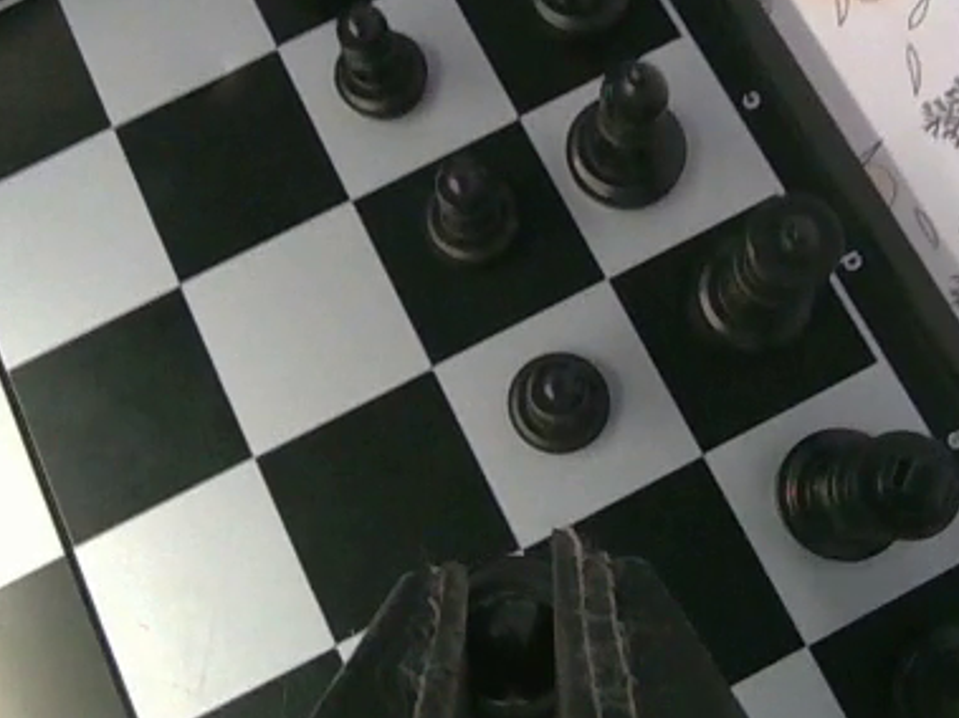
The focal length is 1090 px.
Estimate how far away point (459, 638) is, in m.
0.08
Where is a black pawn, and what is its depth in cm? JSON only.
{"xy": [560, 385], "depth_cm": 15.9}
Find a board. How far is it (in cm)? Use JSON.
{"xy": [1, 390], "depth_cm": 17.7}
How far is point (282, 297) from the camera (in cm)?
17.9
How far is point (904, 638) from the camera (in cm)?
16.0
